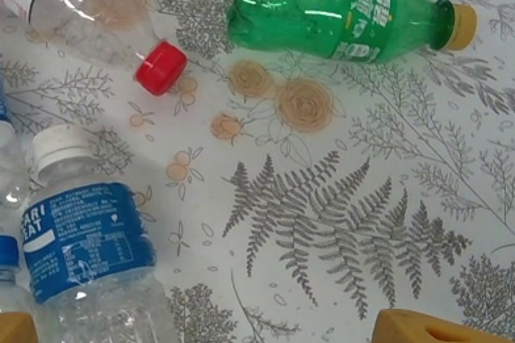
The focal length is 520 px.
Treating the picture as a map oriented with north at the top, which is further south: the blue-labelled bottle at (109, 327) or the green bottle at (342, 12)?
The blue-labelled bottle
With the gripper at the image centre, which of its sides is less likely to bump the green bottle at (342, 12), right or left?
Left
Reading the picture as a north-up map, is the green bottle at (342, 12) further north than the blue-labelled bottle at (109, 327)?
Yes
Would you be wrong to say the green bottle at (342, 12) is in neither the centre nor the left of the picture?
No
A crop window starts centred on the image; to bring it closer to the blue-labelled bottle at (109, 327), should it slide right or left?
Left
